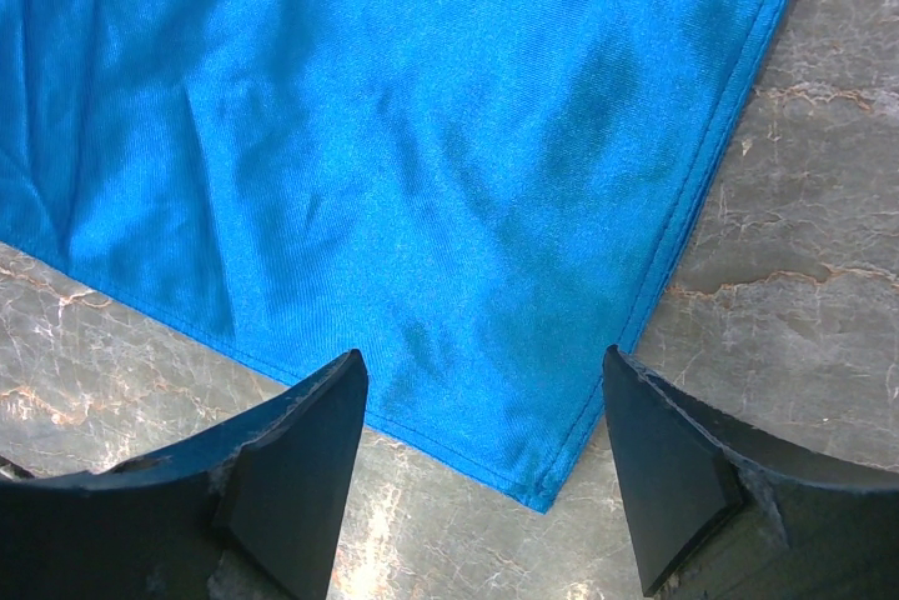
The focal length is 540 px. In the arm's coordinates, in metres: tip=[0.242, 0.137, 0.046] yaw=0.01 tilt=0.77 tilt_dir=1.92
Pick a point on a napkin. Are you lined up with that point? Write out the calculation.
Napkin: at (376, 188)
Going straight down, the gripper lands at: (521, 331)
Error right in the picture ≈ -0.054 m
Error up in the picture ≈ 0.050 m
Picture right, in the arm's axes = (cos(yaw), sin(yaw)) = (cos(0.01), sin(0.01)) = (1.000, 0.010)
Picture up, in the arm's axes = (-sin(yaw), cos(yaw)) = (-0.010, 1.000)
Move = error right × picture right + error up × picture up = -0.054 × (1.000, 0.010) + 0.050 × (-0.010, 1.000) = (-0.054, 0.049) m
New position = tip + move = (0.242, 0.137) + (-0.054, 0.049) = (0.188, 0.186) m
Distance to move = √((-0.054)² + 0.049²) = 0.073 m
Lined up (within 0.02 m)? 0.073 ≥ 0.02, so no
